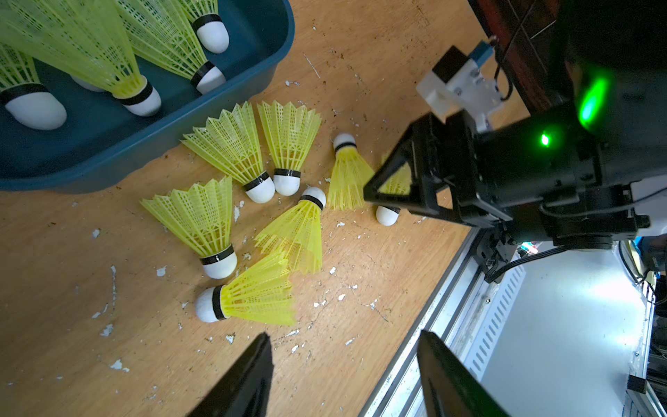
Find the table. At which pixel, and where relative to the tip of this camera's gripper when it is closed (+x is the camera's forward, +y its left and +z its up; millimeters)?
(72, 307), offset (75, 196, -16)

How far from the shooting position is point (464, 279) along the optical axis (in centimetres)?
34.9

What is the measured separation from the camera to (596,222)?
0.27 meters

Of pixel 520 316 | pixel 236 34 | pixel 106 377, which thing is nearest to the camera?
pixel 106 377

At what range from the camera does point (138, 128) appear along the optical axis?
0.20 meters

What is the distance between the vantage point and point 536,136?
0.511ft

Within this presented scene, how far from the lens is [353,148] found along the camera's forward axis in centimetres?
27.0

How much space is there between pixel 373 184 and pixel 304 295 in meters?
0.13

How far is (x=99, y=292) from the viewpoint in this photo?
0.584 feet

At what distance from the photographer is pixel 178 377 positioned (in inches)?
7.56

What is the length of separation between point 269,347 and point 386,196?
0.15 metres

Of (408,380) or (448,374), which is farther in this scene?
(408,380)

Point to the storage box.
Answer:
(162, 144)

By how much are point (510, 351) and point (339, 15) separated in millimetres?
524

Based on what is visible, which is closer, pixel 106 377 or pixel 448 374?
pixel 448 374

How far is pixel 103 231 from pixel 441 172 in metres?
0.27

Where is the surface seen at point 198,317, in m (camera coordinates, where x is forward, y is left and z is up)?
(0.203, 0.123, -0.088)

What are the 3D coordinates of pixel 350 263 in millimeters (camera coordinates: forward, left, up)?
(274, -13, -59)

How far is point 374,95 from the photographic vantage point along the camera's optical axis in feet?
1.07
